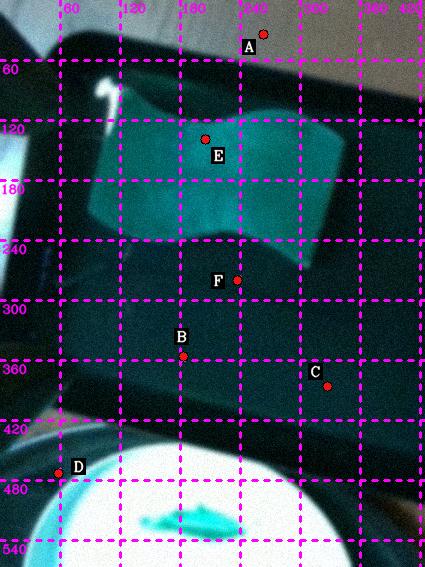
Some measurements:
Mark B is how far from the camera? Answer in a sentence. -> Mark B has a depth from the camera of 311 mm.
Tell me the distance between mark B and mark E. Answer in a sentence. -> In the real scene, mark B and mark E are separated by 120 mm, point to point.
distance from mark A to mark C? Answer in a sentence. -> The 3D distance between mark A and mark C comes to 193 mm.
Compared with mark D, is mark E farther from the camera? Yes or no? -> no
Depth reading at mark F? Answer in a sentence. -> The scene depth at mark F is 300 mm.
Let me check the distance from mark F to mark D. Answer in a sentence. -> The 3D distance between mark F and mark D comes to 154 mm.
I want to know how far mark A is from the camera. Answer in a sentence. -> From the look of it, mark A is 280 mm from the camera.
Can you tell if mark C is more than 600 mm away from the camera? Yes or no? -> no
